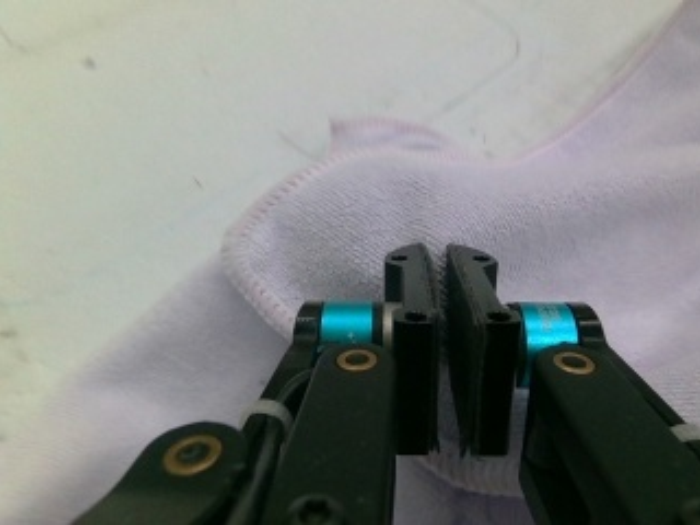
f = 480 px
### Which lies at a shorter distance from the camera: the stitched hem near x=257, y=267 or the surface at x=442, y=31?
the stitched hem near x=257, y=267

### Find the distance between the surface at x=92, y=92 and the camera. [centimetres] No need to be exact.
23 cm

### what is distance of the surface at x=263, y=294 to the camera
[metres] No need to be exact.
0.13 m

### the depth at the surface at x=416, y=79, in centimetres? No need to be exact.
24 cm

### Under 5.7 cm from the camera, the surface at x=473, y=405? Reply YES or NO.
NO

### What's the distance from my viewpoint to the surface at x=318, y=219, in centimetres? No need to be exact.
14 cm

